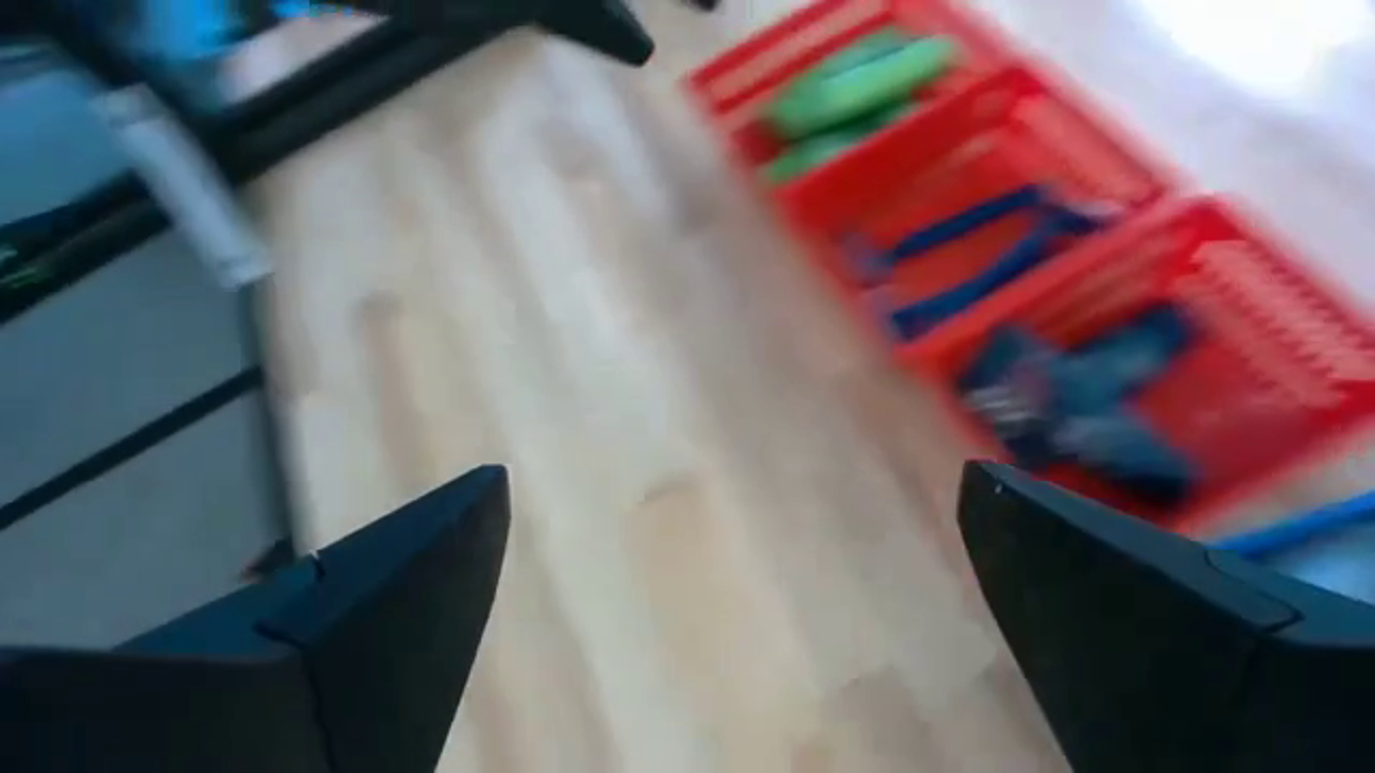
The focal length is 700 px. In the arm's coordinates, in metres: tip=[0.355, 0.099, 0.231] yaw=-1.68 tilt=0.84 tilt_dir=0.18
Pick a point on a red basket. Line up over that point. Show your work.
Red basket: pixel (1257, 404)
Spot straight below the gripper: (867, 638)
Gap right in the picture ≈ 0.182 m
Gap up in the picture ≈ 0.094 m
Picture right, in the arm's axes = (cos(yaw), sin(yaw)) = (cos(-1.68), sin(-1.68)) = (-0.109, -0.994)
Picture up, in the arm's axes = (-sin(yaw), cos(yaw)) = (0.994, -0.109)
Move = gap right × picture right + gap up × picture up = 0.182 × (-0.109, -0.994) + 0.094 × (0.994, -0.109) = (0.074, -0.191) m
Target = tip + move = (0.355, 0.099) + (0.074, -0.191) = (0.429, -0.092) m
Length of the move = √(0.074² + (-0.191)²) = 0.205 m
Lined up to begin with (within 0.02 m)? 0.205 ≥ 0.02, so no
